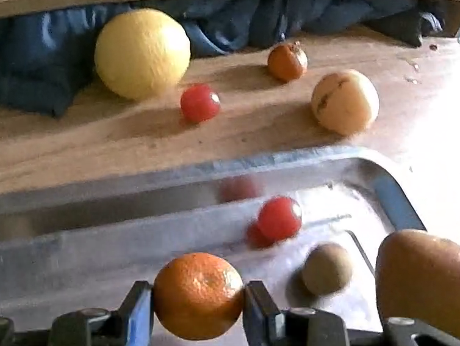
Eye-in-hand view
Before the grasp: does the dimpled lemon at (x=140, y=50) fit within a 3 cm grip aperture?
=> no
Checking: how far is the metal tray at (x=42, y=254) from my camera right now? Answer in centimeters. Roughly is fine.
=> Approximately 21 cm.
